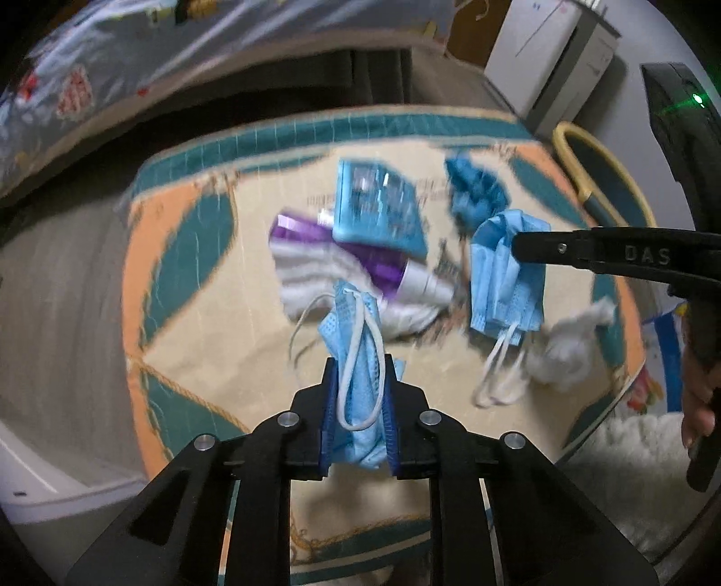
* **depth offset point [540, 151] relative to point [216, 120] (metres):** -0.287
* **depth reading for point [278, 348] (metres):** 0.167
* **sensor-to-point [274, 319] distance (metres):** 0.174
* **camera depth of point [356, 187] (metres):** 0.196
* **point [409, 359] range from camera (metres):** 0.176
